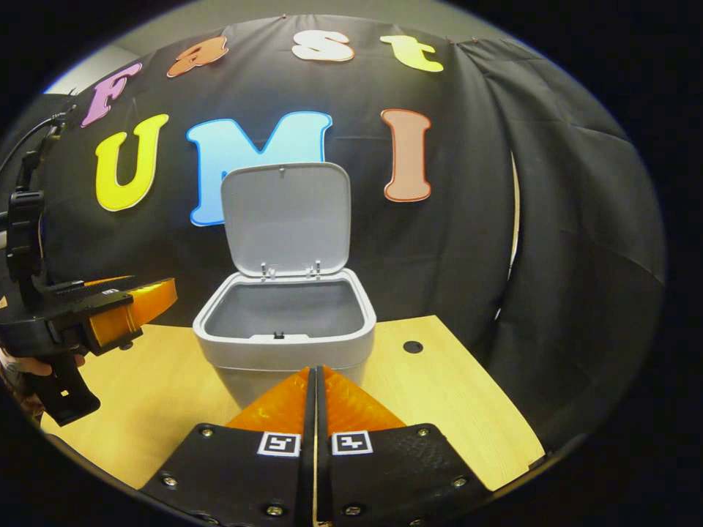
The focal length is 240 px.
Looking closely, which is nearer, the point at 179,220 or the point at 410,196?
the point at 179,220

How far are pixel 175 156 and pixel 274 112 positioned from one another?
26.3 cm

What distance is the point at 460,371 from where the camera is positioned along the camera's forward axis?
44.0cm

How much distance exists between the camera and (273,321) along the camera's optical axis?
0.396 meters

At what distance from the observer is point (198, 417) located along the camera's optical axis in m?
0.273

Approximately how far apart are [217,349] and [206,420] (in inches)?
10.86

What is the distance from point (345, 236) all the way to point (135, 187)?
552 mm

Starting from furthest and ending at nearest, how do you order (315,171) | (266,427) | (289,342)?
(315,171)
(289,342)
(266,427)

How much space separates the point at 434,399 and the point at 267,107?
0.794m

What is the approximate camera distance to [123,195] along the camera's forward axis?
360 mm

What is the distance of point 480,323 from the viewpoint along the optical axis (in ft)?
2.316

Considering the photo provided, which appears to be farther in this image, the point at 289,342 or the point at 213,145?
the point at 213,145

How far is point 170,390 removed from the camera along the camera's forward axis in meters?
0.313

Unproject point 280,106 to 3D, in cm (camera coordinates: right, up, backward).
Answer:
(-14.3, 41.8, -40.8)

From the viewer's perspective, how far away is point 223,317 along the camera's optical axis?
282mm

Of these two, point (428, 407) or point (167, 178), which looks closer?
point (428, 407)

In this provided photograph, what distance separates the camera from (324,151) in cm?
46.6

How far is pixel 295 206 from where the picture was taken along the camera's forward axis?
0.313 metres

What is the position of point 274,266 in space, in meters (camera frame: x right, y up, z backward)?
(-0.121, -0.004, -0.356)

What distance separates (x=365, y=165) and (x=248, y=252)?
13.91 inches

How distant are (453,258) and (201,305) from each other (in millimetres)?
729

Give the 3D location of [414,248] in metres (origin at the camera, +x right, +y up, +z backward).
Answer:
(0.173, 0.046, -0.620)

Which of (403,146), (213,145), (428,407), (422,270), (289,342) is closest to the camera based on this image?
(289,342)
